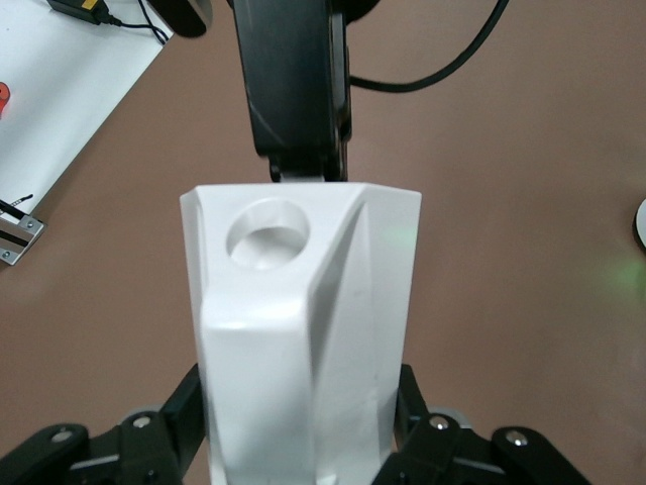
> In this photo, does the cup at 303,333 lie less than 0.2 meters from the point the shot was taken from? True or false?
True.
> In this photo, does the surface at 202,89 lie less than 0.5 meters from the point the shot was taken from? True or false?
False.
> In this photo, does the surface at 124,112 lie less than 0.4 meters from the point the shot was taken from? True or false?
False.
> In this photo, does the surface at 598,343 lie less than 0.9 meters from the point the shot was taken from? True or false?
True.
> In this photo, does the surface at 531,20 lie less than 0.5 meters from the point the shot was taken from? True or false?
False.
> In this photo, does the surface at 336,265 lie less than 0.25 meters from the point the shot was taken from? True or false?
True.
